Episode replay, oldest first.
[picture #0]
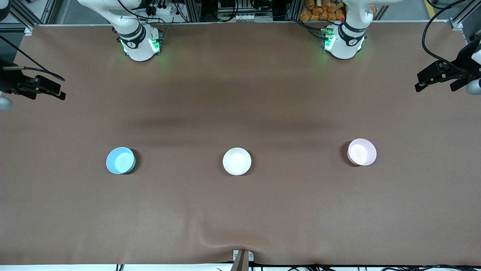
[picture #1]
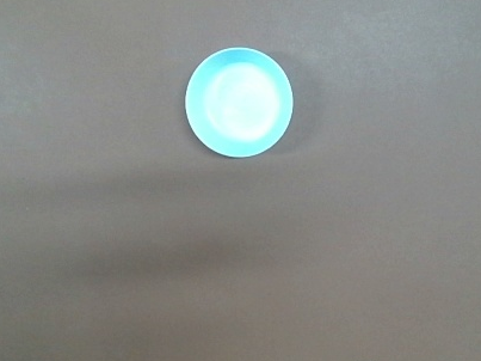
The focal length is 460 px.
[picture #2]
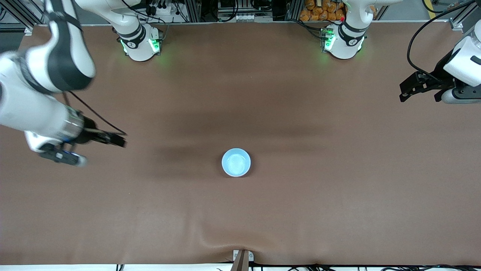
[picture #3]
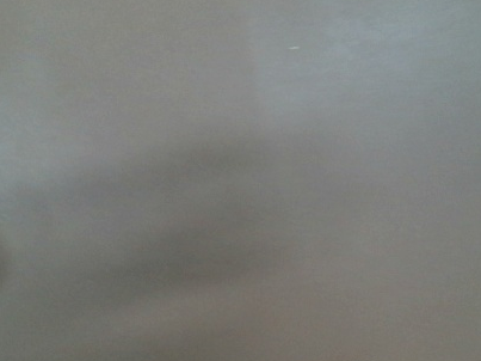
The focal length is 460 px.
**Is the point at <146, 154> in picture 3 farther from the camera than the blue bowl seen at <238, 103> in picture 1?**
No.

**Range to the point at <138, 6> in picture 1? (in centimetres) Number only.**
55.2

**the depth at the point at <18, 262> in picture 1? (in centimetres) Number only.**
62.3

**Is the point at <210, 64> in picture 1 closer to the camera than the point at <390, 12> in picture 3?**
No.

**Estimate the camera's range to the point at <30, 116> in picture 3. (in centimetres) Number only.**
48.1

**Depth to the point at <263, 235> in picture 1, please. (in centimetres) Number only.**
58.2

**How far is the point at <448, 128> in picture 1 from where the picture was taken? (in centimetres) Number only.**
53.8

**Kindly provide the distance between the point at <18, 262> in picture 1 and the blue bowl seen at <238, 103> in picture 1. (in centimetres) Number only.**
36.8

